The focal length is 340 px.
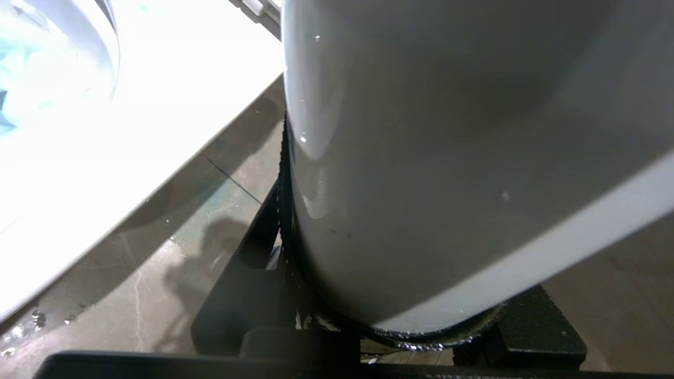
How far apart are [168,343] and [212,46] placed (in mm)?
541

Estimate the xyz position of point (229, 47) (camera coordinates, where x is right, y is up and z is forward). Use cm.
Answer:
(-8.7, 11.5, 27.0)

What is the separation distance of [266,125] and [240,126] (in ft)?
0.18

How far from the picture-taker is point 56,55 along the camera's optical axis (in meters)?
0.33

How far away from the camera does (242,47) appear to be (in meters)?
0.27

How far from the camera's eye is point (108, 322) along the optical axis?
0.55m

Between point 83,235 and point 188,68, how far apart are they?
14.1cm

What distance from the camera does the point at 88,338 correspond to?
1.763 feet

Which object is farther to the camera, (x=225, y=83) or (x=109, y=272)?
(x=109, y=272)

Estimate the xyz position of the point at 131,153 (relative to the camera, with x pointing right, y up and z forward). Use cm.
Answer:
(-14.9, 2.7, 24.3)

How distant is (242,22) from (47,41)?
8.24 inches

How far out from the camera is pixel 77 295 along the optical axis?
1.761 ft

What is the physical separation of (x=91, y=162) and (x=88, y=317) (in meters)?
0.44

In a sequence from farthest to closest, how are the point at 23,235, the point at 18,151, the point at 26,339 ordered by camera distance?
the point at 26,339
the point at 18,151
the point at 23,235

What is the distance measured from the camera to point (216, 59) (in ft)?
0.87

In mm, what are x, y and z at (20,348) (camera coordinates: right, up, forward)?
(-468, -232, 498)

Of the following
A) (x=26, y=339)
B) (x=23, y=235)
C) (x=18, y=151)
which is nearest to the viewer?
(x=23, y=235)

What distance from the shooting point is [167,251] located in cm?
60.3

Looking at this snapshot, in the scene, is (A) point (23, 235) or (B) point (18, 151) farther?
(B) point (18, 151)

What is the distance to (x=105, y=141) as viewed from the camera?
0.24m

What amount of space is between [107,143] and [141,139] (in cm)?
2.2

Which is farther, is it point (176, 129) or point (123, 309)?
point (123, 309)

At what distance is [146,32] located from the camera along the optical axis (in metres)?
0.25
